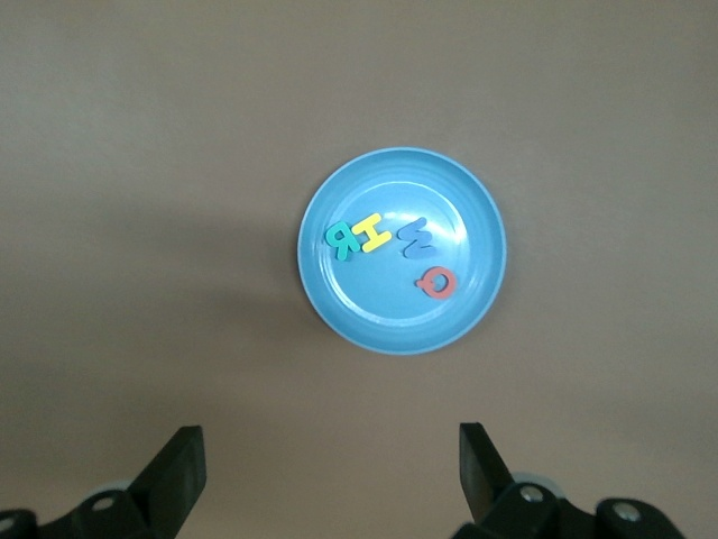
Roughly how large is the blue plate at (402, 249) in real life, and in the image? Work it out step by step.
Real size ≈ 19.6 cm
Opposite edges: (401, 147), (401, 354)
Size in pixels = 354 − 147 = 207 px
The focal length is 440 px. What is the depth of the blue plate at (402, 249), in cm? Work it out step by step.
Distance from the camera = focal length × real size ÷ size in pixels = 440 × 19.6 ÷ 207 = 41.7 cm
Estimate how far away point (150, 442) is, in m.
0.464
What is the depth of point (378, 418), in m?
0.451
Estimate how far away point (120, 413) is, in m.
0.462
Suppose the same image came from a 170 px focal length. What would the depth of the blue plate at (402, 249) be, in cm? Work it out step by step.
Distance from the camera = focal length × real size ÷ size in pixels = 170 × 19.6 ÷ 207 = 16.1 cm
